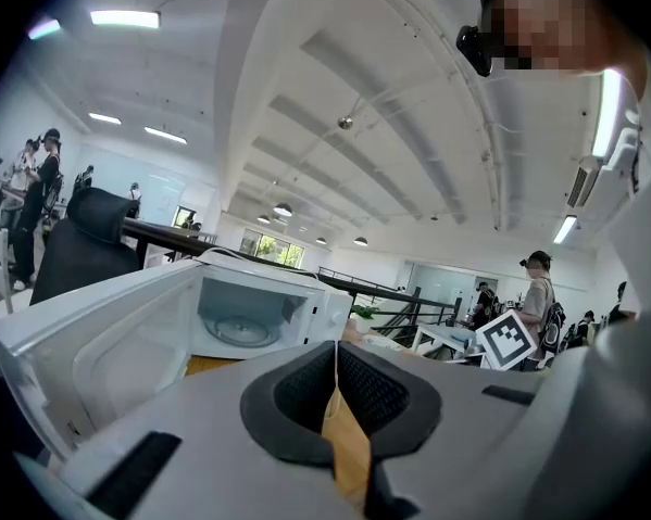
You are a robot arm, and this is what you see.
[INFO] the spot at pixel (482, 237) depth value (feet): 12.3
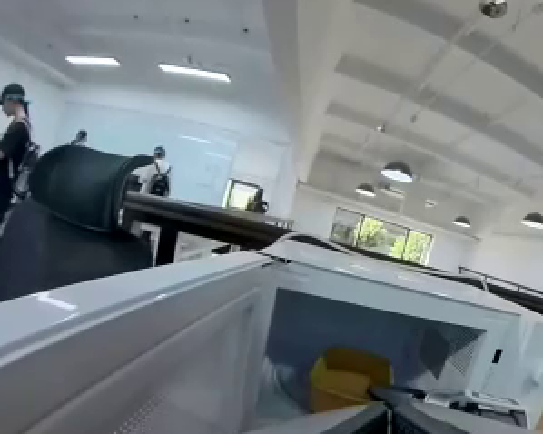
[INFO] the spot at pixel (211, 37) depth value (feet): 14.6
